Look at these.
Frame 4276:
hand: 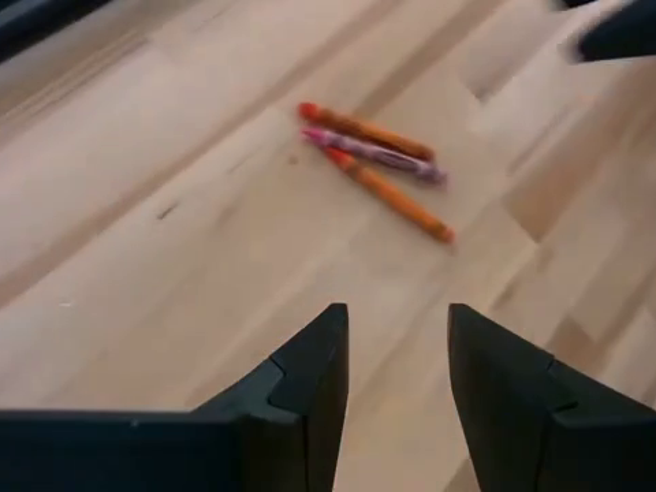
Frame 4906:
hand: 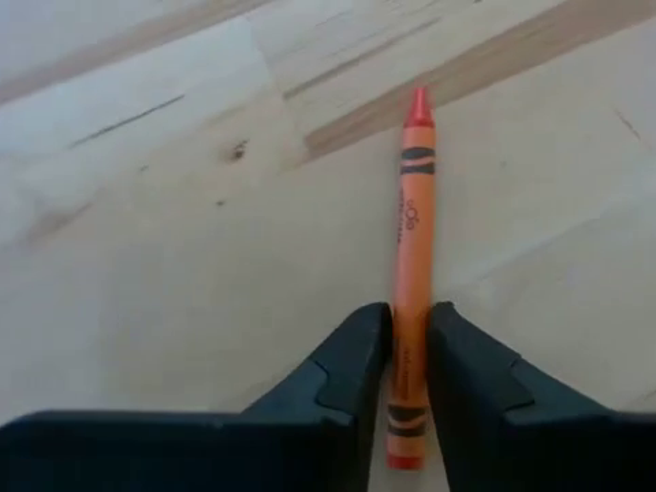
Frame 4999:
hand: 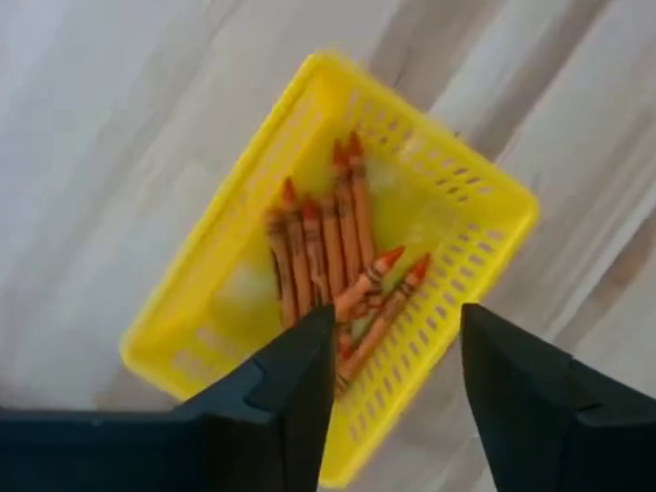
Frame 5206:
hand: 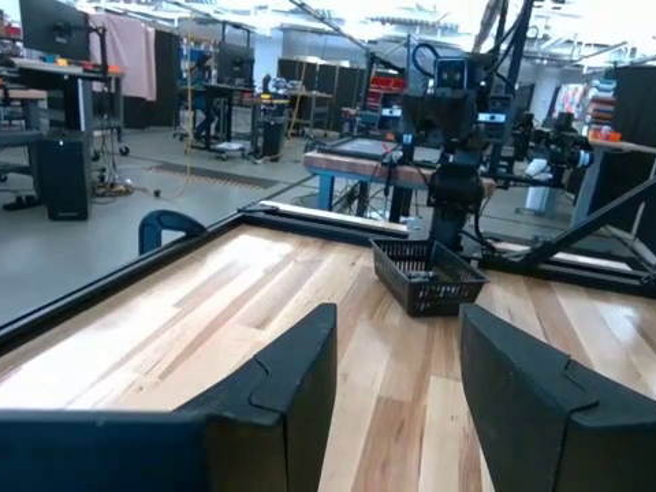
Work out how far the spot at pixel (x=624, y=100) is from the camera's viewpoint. about 3719 millimetres
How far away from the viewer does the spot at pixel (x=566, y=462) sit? about 58 millimetres
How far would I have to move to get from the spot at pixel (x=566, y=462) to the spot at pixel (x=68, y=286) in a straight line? about 2756 millimetres
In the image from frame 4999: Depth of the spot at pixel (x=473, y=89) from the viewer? about 228 millimetres
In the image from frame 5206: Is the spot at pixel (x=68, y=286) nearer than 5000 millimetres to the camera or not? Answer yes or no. yes
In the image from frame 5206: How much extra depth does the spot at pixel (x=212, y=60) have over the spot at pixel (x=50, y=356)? about 4971 millimetres
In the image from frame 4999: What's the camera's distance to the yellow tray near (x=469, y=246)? about 212 millimetres
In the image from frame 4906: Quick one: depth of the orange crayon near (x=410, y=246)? about 81 millimetres
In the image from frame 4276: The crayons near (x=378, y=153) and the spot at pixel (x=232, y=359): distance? about 142 millimetres
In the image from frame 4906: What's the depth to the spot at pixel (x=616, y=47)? about 86 millimetres
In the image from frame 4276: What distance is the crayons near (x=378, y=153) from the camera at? about 265 millimetres
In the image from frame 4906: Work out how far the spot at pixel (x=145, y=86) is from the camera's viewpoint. about 90 millimetres
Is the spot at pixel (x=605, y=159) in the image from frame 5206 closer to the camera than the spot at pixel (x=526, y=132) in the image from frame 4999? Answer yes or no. no
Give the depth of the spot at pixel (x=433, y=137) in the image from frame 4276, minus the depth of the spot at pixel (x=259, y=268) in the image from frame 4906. 196 millimetres
